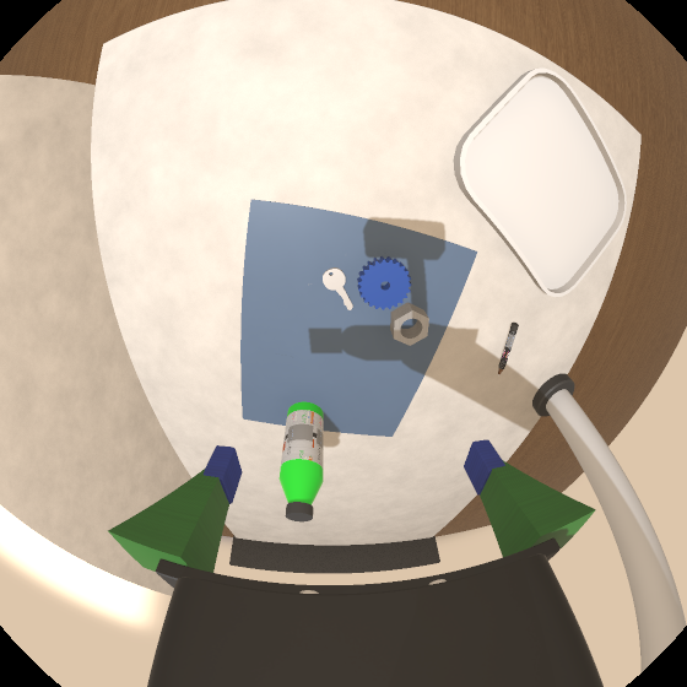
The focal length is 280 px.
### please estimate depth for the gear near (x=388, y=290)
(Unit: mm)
Measured from the camera, the gear near (x=388, y=290) is 272 millimeters away.

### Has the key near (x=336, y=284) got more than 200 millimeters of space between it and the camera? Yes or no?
Yes

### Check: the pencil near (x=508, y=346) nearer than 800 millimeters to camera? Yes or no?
Yes

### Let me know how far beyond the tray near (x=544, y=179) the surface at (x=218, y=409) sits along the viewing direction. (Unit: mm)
The surface at (x=218, y=409) sits deeper in the scene than the tray near (x=544, y=179), by 168 millimeters.

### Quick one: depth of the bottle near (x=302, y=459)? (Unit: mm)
The distance from the camera to the bottle near (x=302, y=459) comes out to 294 millimeters.

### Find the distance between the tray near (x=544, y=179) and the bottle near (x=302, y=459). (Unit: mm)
The distance from the tray near (x=544, y=179) to the bottle near (x=302, y=459) is 420 millimeters.

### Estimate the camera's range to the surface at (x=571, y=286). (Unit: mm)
Relative to the camera, the surface at (x=571, y=286) sits at a depth of 272 millimeters.

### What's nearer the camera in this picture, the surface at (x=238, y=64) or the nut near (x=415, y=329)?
Weighing the surface at (x=238, y=64) against the nut near (x=415, y=329) for camera distance, the nearer is the surface at (x=238, y=64).

